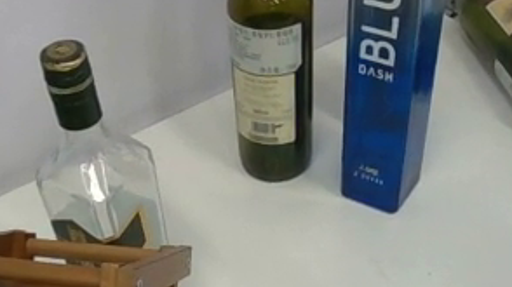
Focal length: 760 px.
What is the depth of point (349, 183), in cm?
71.5
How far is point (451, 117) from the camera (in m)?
0.795
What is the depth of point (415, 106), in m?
0.629
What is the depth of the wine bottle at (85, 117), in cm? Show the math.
Physical span ≈ 13.8 cm
Edge pixels: (72, 40), (108, 244)
Apparent span = √((108 − 72)² + (244 − 40)²) = 207 px
Depth = focal length × physical span / apparent span = 760 × 13.8 / 207 = 50.7 cm
